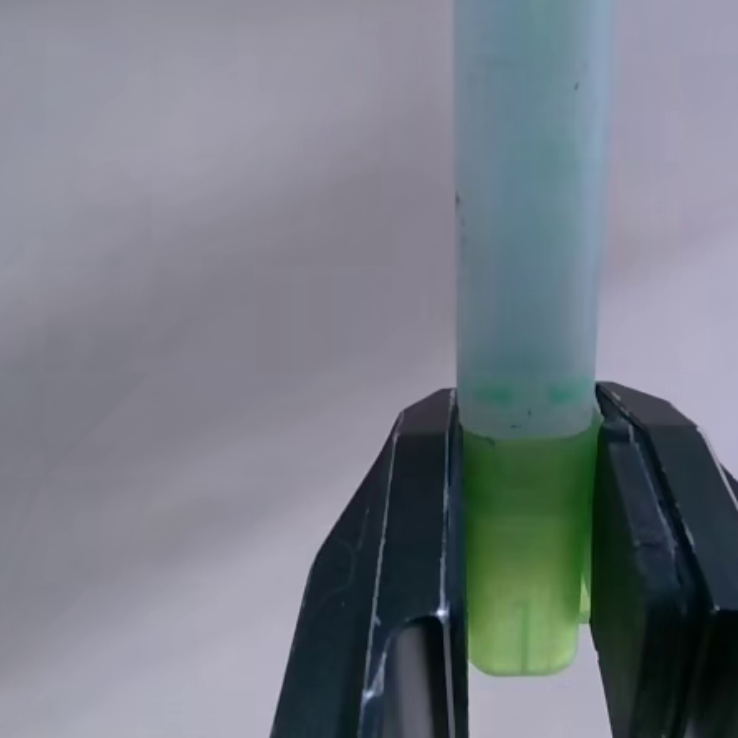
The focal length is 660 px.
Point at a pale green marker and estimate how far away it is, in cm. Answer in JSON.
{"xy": [531, 47], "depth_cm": 6.8}
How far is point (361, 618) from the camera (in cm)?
5.9
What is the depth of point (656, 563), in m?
0.062
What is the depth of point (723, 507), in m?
0.065
